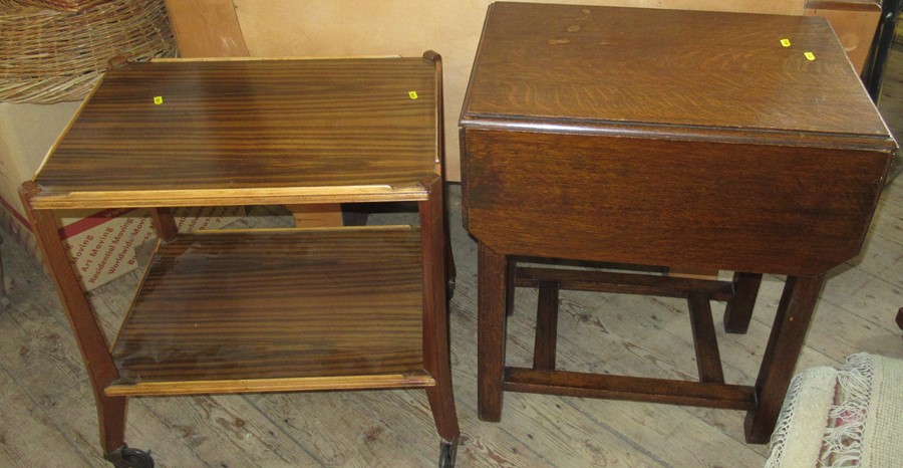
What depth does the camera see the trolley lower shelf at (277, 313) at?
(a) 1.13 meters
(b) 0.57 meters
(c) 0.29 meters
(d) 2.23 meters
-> (d)
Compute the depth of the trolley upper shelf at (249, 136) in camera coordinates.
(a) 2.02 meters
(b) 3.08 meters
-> (a)
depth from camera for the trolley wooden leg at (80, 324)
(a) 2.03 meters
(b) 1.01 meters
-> (a)
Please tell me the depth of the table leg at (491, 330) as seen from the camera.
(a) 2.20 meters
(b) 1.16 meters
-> (a)
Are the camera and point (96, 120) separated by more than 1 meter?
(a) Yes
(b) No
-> (a)
